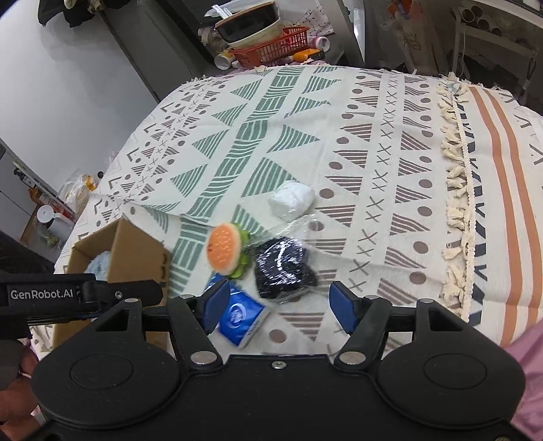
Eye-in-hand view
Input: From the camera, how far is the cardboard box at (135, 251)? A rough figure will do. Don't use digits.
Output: twenty-seven centimetres
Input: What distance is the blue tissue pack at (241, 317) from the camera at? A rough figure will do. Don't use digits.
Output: twenty-four centimetres
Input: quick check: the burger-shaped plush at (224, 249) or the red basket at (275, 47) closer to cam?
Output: the burger-shaped plush
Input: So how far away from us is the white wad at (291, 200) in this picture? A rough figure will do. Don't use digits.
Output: twenty-nine centimetres
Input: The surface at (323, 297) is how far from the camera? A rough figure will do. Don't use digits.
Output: twenty-five centimetres
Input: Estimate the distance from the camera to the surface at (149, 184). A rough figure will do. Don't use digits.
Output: forty-six centimetres
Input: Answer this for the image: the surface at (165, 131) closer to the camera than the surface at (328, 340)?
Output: no
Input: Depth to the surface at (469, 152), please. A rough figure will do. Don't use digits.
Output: twenty-eight centimetres
